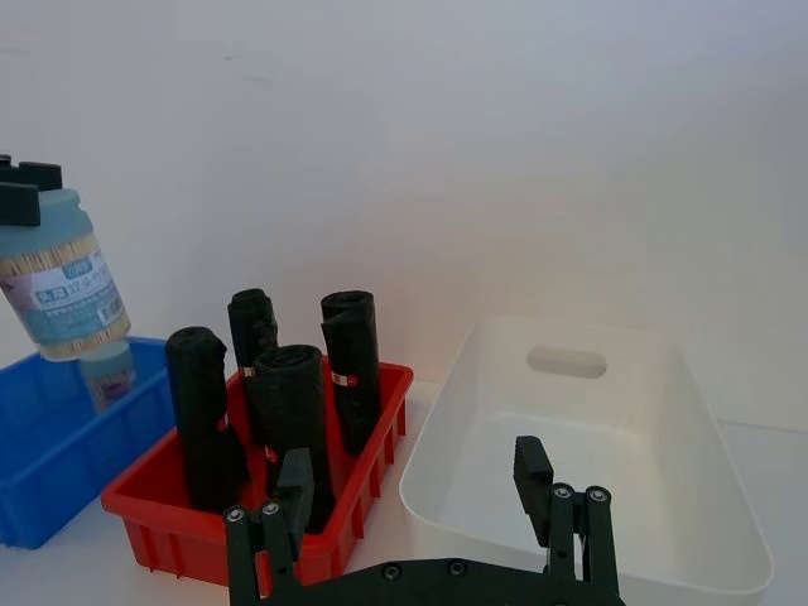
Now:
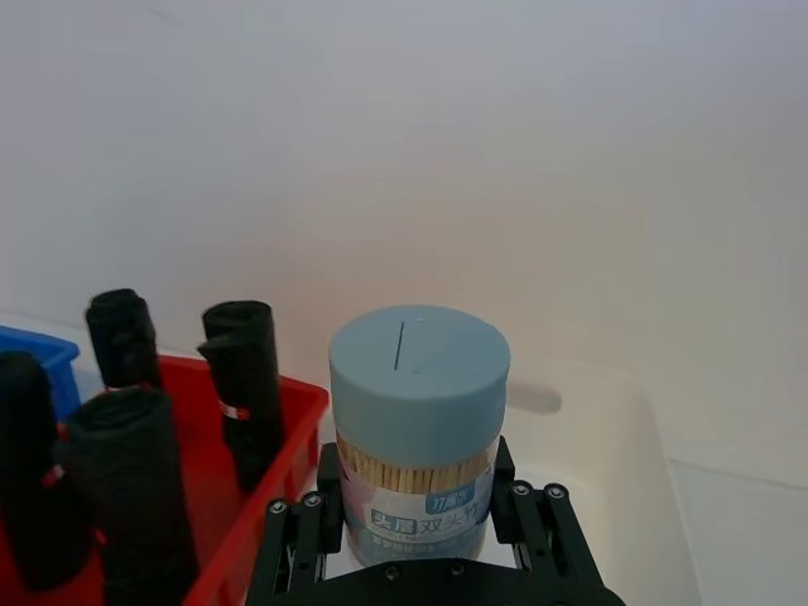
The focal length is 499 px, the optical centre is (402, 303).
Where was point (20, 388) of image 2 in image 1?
[209, 349]
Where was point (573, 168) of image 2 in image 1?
[600, 175]
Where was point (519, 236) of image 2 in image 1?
[559, 233]
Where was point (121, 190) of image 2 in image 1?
[226, 222]
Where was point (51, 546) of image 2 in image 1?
[217, 482]
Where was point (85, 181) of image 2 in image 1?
[195, 218]
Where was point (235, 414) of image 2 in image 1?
[346, 382]
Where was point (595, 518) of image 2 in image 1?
[644, 460]
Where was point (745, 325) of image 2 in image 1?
[755, 291]
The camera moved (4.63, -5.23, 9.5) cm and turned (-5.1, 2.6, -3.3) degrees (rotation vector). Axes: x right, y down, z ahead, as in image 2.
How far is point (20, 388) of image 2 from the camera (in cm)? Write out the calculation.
Same point in image 1: (209, 349)
Lens distortion: small
Without the rotation = (209, 349) rotated by (5.1, -2.6, 3.3) degrees = (182, 293)
Parallax in x = 182 - 20 = 162 px
Pixels from centre = 182 - 402 = -220 px
Depth = (focal length · move right - pixels from centre · move ahead) / parallax = (499 · 4.63 - (-220) · 9.5) / 162 = (2310.37 - (-2090)) / 162 = 4400.37 / 162 = 27.2 cm
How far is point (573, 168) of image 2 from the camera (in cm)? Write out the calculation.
Same point in image 1: (600, 175)
Lens distortion: small
Without the rotation = (600, 175) rotated by (5.1, -2.6, 3.3) degrees = (587, 140)
Parallax in y = 140 - 168 = -28 px
Pixels from centre = 140 - 303 = -163 px
Depth = (focal length · move down - pixels from centre · move ahead) / parallax = (499 · (-5.23) - (-163) · 9.5) / (-28) = (-2609.77 - (-1548.5)) / (-28) = -1061.27 / (-28) = 37.9 cm
